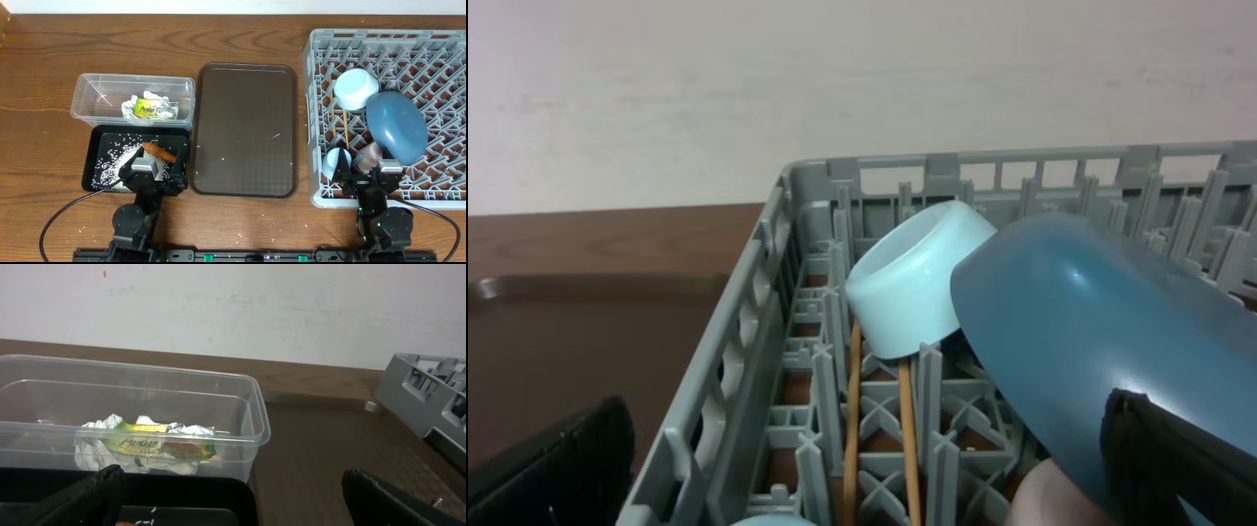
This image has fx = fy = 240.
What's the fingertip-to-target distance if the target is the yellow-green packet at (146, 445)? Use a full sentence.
Distance from the claw tips to the yellow-green packet at (146, 445) is estimated at 15.1 centimetres.
